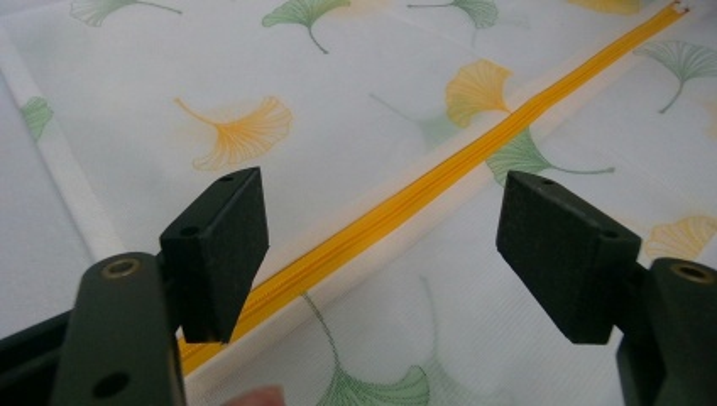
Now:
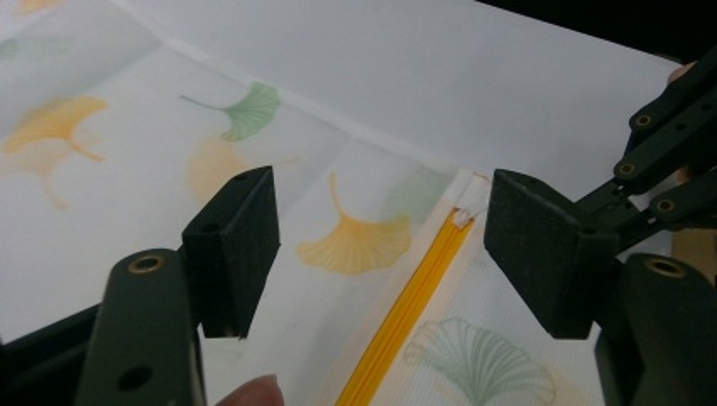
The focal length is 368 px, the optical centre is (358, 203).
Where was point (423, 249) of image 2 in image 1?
[649, 17]
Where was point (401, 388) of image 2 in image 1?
[630, 66]
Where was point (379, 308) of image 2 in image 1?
[616, 34]
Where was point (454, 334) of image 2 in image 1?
[668, 56]
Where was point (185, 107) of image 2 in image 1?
out of view
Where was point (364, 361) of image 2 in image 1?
[606, 50]
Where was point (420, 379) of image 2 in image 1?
[643, 67]
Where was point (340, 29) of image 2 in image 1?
out of view
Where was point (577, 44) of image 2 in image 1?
out of view
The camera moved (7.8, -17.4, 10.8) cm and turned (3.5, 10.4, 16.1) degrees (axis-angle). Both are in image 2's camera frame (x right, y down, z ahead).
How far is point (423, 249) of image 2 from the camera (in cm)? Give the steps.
Match in image 1: (649, 17)
Lens distortion: small
Without the rotation = (649, 17) rotated by (-3.5, -10.4, -16.1) degrees = (498, 6)
Shift in y = 6 − 249 = -243 px
Pixels from centre = 6 − 203 = -197 px
Depth = (focal length × move down − pixels from centre × move ahead) / shift = (368 × (-17.4) − (-197) × 10.8) / (-243) = (-6403.2 − (-2127.6)) / (-243) = -4275.6 / (-243) = 17.6 cm
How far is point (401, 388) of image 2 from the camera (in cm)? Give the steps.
Match in image 1: (630, 66)
Lens distortion: small
Without the rotation = (630, 66) rotated by (-3.5, -10.4, -16.1) degrees = (496, 50)
Shift in y = 50 − 388 = -338 px
Pixels from centre = 50 − 203 = -153 px
Depth = (focal length × move down − pixels from centre × move ahead) / shift = (368 × (-17.4) − (-153) × 10.8) / (-338) = (-6403.2 − (-1652.4)) / (-338) = -4750.8 / (-338) = 14.1 cm
